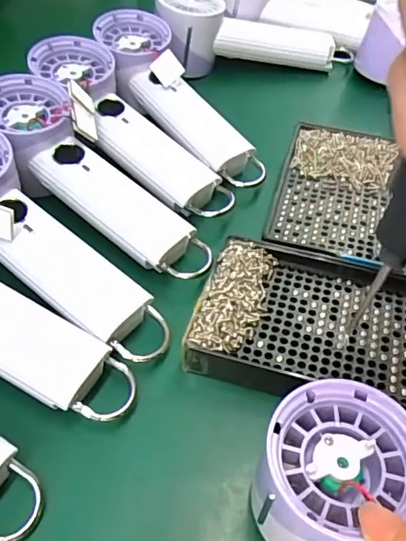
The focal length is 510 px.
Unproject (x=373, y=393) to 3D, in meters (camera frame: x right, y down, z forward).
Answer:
(0.071, 0.052, 0.211)

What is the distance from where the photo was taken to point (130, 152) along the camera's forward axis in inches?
14.33

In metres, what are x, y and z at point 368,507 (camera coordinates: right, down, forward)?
(0.058, 0.083, 0.177)

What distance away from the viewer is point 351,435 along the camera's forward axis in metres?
0.21

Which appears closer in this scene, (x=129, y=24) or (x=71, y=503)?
(x=71, y=503)

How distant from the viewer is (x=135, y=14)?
1.422 feet

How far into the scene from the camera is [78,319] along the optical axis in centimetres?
27.8

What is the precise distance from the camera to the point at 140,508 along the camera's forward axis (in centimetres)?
24.1

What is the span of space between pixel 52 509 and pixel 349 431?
14.3 cm

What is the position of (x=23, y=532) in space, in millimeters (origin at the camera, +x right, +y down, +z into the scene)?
(-79, 116, 224)

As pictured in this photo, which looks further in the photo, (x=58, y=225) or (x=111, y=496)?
(x=58, y=225)

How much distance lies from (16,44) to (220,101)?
1.24 meters

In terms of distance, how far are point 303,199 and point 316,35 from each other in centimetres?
23.6

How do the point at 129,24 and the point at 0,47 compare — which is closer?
the point at 129,24

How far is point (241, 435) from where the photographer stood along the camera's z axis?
0.26m

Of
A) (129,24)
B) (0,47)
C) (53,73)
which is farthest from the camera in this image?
(0,47)

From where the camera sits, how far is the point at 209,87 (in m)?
0.49

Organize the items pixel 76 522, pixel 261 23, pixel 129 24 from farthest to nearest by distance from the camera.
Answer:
pixel 261 23 > pixel 129 24 > pixel 76 522

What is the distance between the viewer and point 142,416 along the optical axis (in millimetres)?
269

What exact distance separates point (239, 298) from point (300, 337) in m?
0.04

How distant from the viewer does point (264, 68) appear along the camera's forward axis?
0.51m

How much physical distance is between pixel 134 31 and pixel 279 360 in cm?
32.1

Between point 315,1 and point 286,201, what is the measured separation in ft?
1.03
